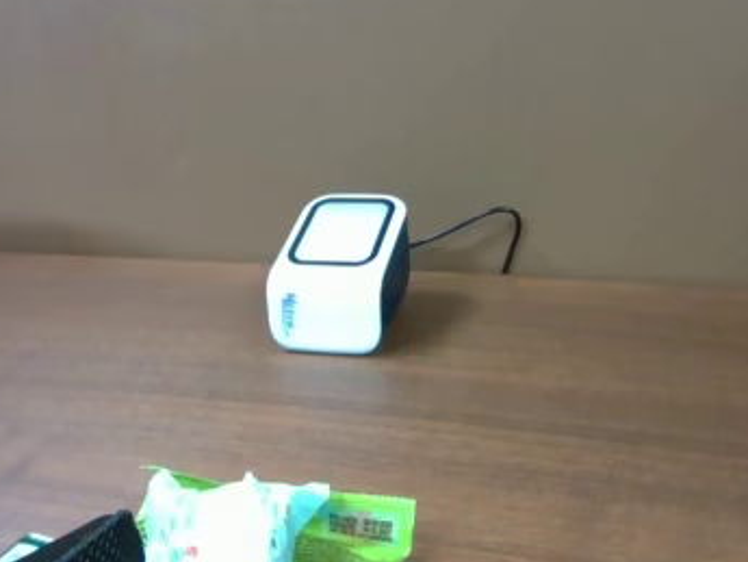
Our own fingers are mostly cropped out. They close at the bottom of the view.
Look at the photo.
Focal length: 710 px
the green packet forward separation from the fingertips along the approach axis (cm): 16.9
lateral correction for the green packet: left
